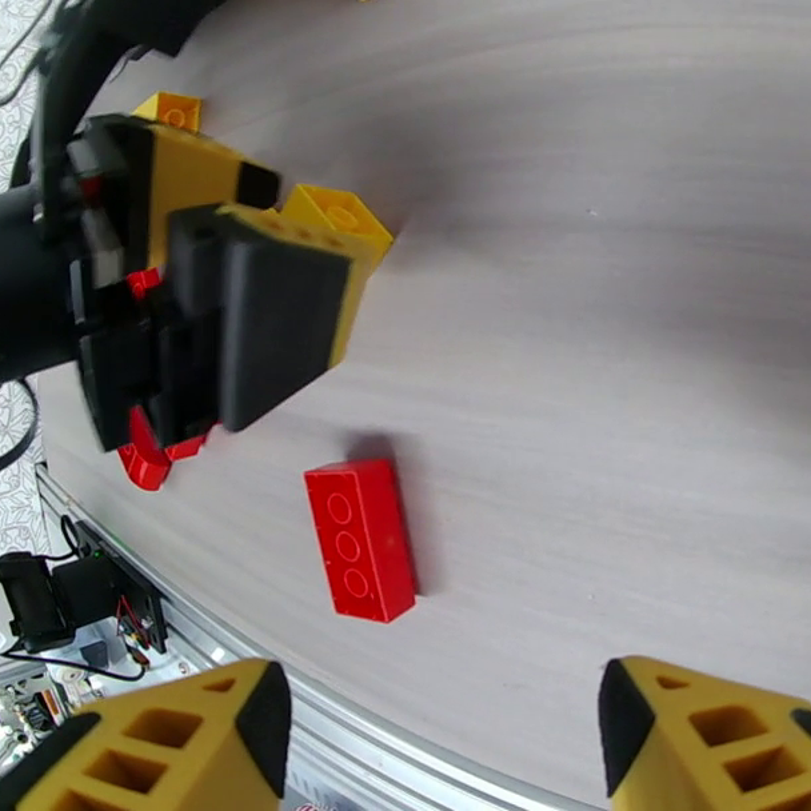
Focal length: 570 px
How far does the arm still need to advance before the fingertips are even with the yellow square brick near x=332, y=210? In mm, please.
154mm.

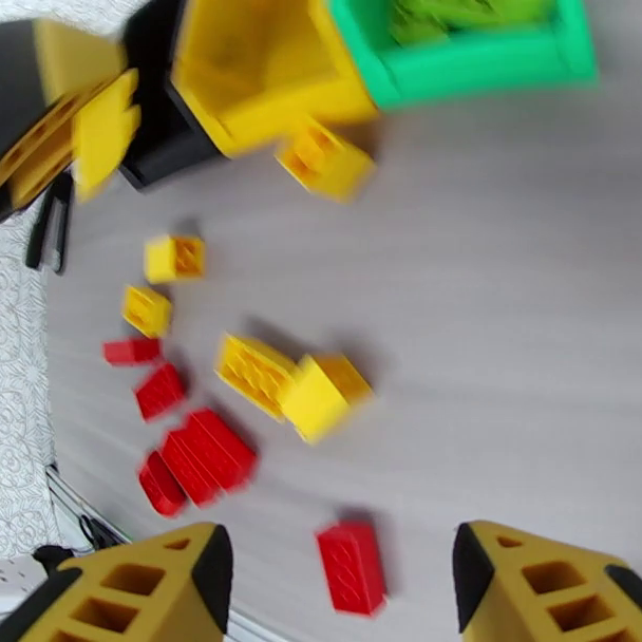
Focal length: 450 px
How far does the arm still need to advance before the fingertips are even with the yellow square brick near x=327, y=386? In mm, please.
141mm.

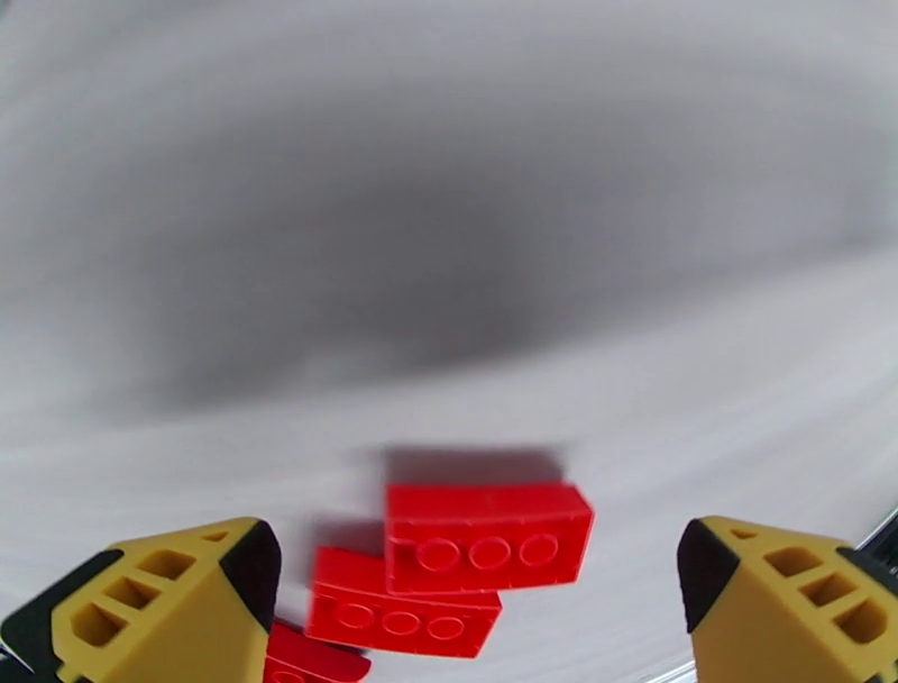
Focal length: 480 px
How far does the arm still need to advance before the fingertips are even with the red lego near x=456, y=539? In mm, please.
27mm.

